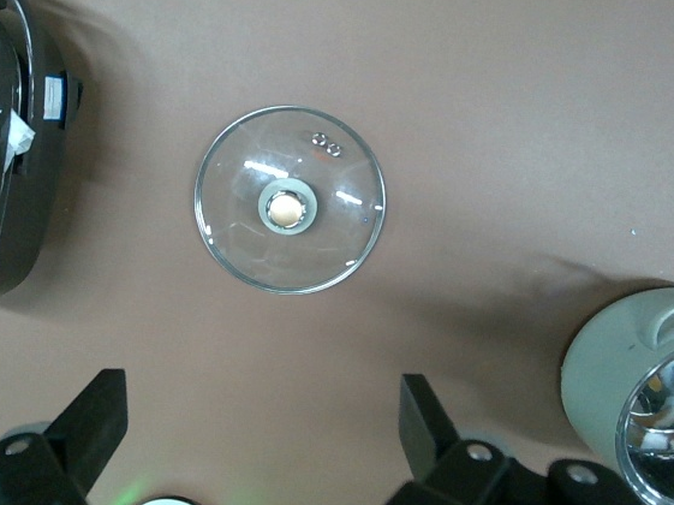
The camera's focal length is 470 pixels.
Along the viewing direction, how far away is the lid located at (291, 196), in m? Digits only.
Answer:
0.543
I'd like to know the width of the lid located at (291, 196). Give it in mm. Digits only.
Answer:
242
